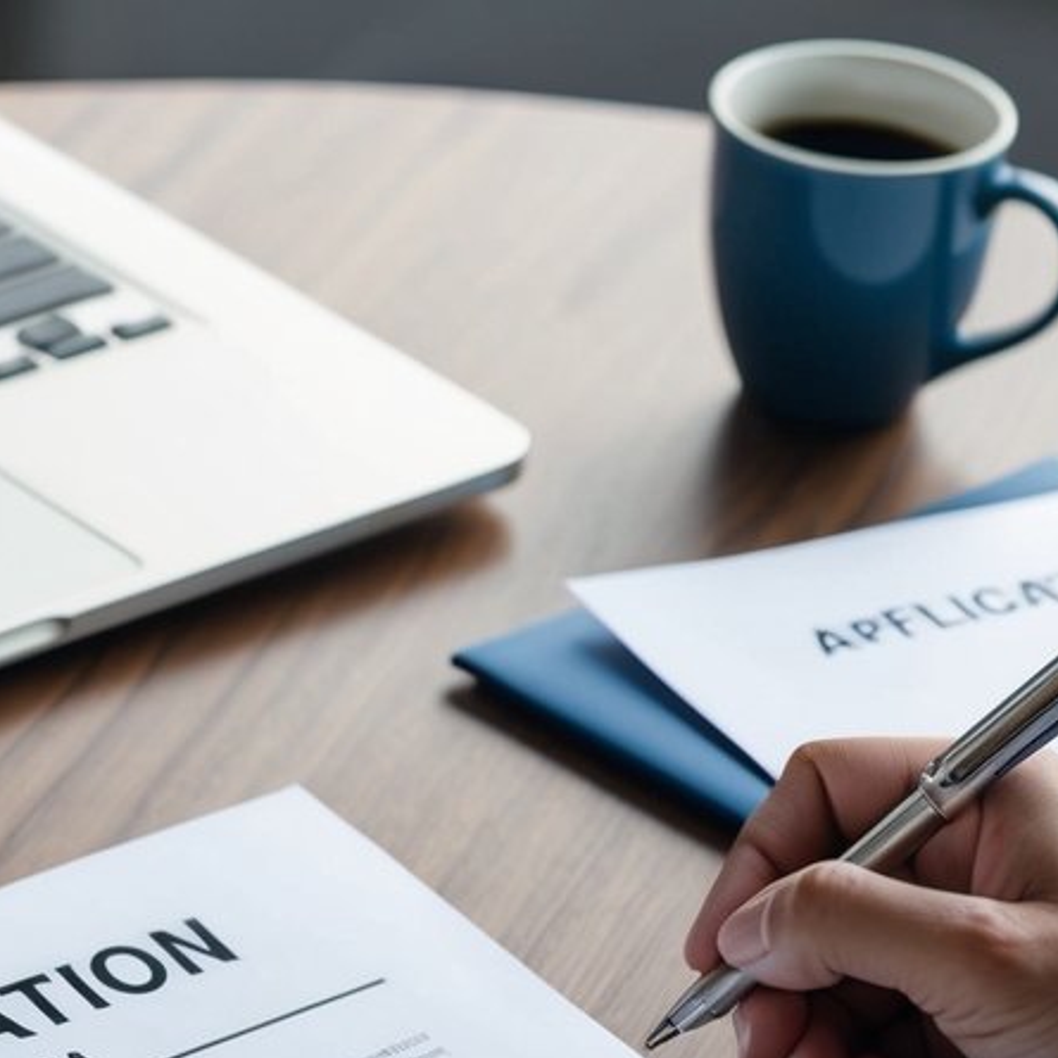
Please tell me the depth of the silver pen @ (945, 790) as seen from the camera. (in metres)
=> Maybe 0.831 metres.
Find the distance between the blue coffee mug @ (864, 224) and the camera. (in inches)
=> 39.1 inches from the camera.
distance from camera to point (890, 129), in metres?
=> 1.029 metres from the camera.
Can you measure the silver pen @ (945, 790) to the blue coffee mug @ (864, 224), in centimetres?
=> My estimate is 21.4 centimetres.
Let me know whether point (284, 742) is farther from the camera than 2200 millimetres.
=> no
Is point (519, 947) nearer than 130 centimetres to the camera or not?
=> yes
